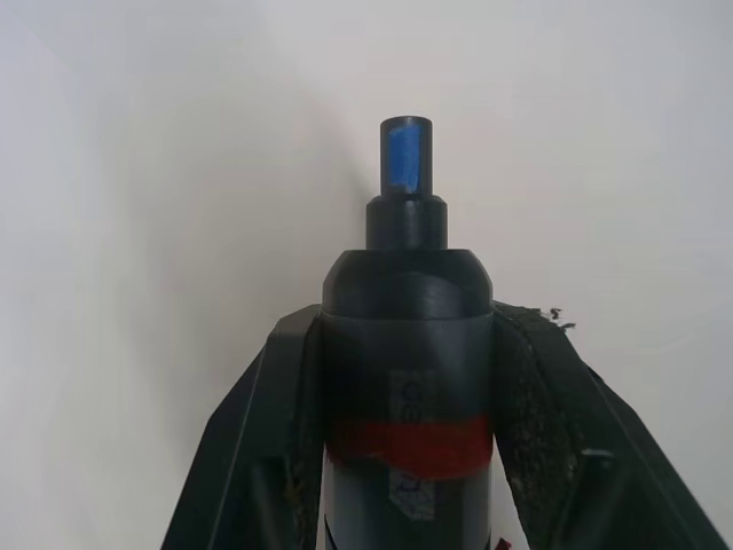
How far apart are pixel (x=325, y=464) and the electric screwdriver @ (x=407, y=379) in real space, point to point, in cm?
2.5cm
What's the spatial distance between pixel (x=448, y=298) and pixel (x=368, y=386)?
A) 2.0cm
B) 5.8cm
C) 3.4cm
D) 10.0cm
A
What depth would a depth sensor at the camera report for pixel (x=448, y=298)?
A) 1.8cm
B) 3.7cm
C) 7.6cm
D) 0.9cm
C
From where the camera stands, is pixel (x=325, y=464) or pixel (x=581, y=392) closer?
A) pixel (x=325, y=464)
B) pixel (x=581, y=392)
B
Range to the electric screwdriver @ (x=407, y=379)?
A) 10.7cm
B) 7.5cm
B
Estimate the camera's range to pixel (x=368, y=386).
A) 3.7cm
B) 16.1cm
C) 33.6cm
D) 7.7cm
D
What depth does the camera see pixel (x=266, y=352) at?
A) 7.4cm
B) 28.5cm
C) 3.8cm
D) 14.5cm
A
